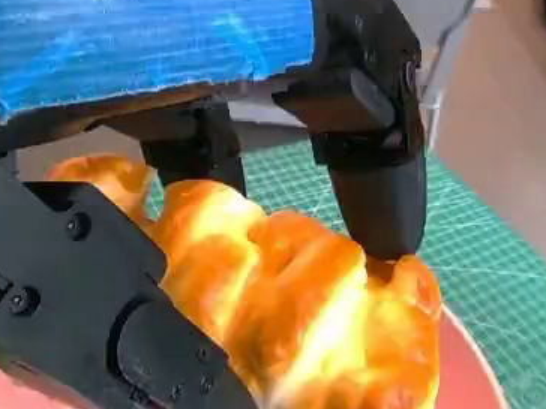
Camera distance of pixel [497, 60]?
approximately 215.3cm
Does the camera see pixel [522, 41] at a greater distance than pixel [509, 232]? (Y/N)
Y
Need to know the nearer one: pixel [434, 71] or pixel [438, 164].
pixel [438, 164]
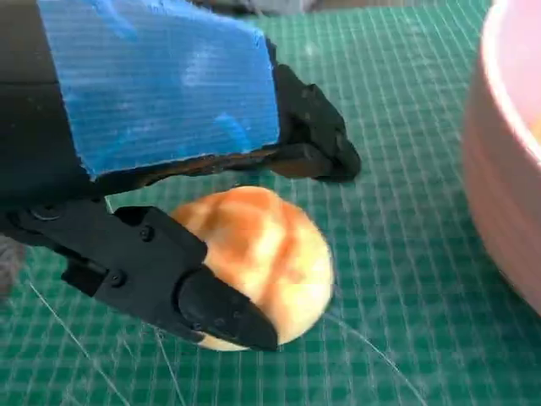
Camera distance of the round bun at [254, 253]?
approximately 12.4cm
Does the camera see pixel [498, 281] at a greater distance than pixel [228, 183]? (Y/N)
N
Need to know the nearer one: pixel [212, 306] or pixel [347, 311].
pixel [212, 306]
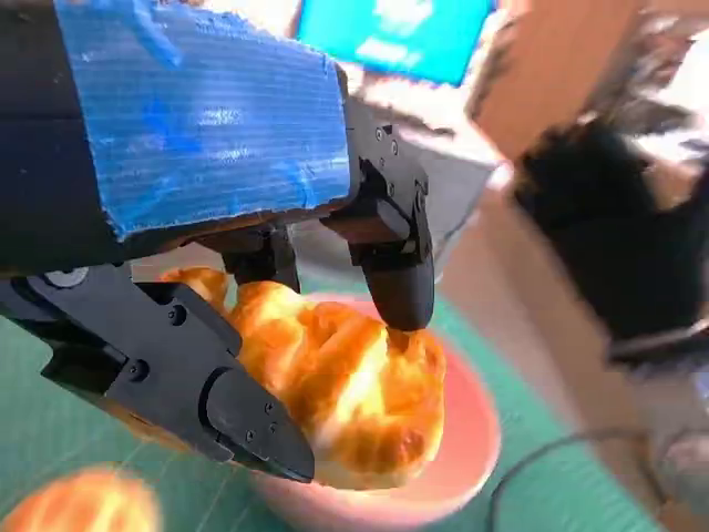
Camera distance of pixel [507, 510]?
approximately 36.9cm
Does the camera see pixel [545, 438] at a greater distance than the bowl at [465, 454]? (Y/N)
Y
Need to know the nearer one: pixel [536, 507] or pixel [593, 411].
pixel [536, 507]
